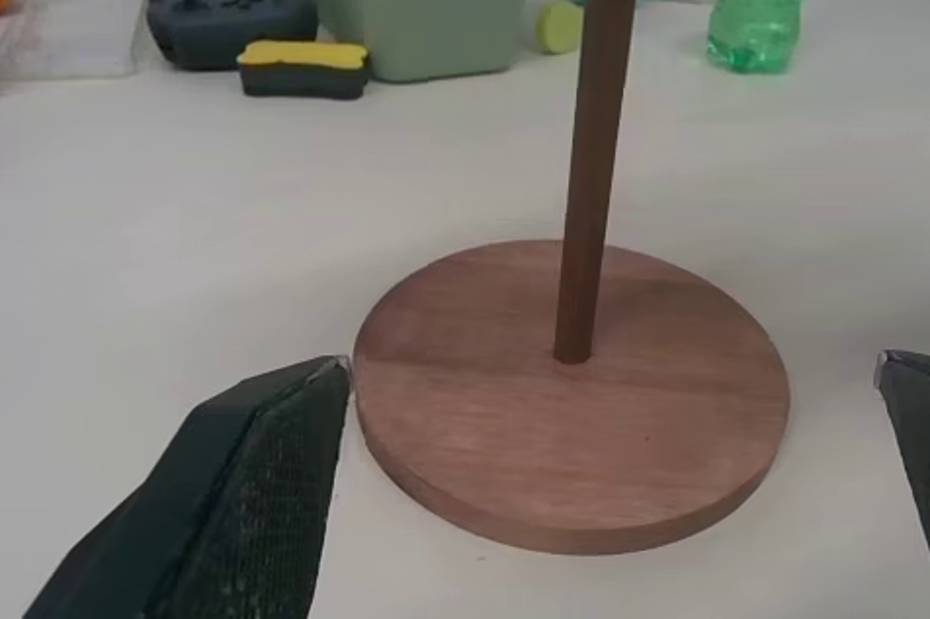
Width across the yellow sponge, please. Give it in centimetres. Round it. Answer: 3 centimeters
